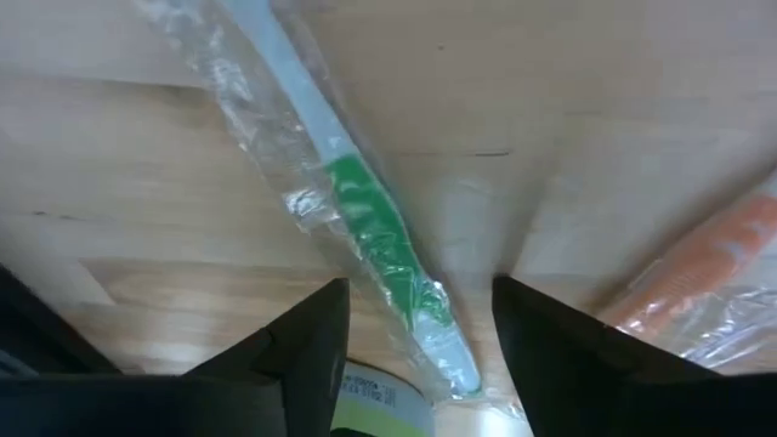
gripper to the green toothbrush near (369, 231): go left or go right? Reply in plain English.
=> Compared with the jaws, the green toothbrush near (369, 231) is off to the left.
